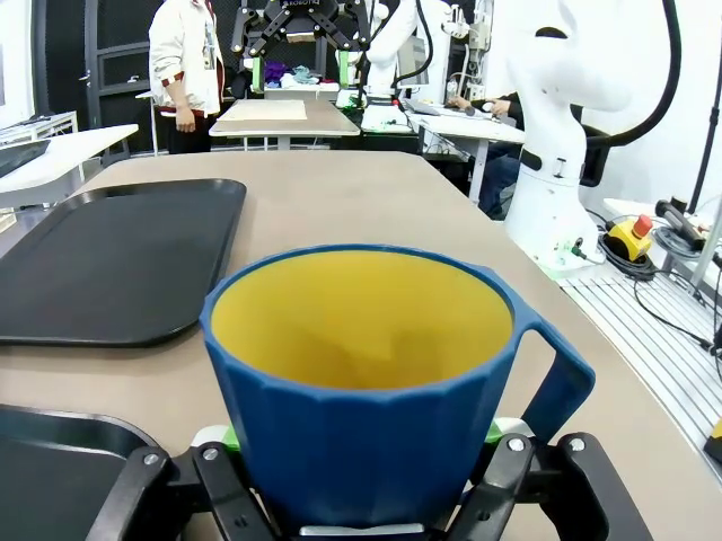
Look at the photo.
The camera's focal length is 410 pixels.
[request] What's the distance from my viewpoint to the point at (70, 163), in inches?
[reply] roughly 28in
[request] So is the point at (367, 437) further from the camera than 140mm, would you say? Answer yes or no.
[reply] no
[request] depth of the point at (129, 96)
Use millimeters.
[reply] roughly 3984mm
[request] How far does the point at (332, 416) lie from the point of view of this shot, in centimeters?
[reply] roughly 7cm
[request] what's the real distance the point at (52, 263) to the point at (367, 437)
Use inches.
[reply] roughly 16in
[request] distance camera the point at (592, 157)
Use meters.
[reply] roughly 2.21m
